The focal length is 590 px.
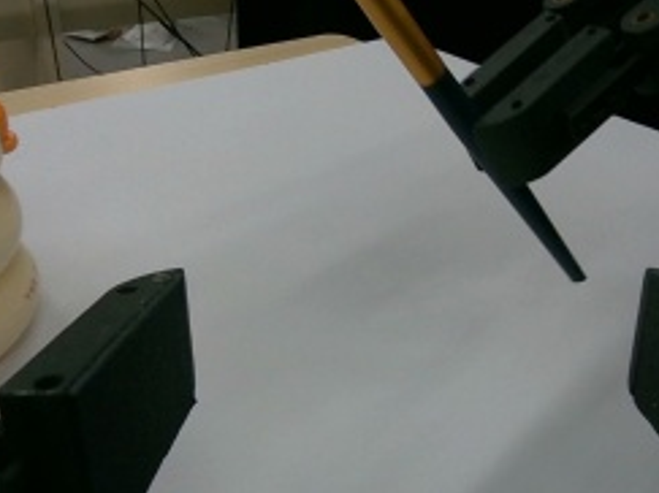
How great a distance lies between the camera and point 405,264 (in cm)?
32.7

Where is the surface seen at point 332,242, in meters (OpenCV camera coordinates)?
(0.002, -0.002, 0.336)

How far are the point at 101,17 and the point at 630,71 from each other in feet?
5.754

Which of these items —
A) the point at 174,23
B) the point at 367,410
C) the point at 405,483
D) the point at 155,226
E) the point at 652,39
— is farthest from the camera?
the point at 174,23

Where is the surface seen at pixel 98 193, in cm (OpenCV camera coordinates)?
(-13.5, -3.1, 35.6)

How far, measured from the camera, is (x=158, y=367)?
87 millimetres

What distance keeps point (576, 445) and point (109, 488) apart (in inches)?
8.33

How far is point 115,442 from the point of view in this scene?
74mm

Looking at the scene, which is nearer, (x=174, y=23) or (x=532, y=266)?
(x=532, y=266)

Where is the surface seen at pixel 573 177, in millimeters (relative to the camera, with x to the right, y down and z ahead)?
(184, -52, 433)

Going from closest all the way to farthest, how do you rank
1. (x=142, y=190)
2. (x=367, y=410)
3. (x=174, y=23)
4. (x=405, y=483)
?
(x=405, y=483), (x=367, y=410), (x=142, y=190), (x=174, y=23)

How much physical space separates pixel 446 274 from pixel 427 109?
9.38 inches

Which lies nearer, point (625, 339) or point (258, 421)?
point (258, 421)

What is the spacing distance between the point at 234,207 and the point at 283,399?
0.498 ft

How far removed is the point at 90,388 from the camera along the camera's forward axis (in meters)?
0.069

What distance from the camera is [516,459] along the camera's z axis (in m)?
0.225

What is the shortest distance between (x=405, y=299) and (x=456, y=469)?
10.1cm

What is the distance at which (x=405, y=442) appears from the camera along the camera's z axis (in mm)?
227

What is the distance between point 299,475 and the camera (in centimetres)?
21.2

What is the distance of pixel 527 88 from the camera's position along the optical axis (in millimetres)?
145

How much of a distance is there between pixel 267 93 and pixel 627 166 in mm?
303

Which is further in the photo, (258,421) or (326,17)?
(326,17)

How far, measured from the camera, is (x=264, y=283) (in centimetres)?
30.2
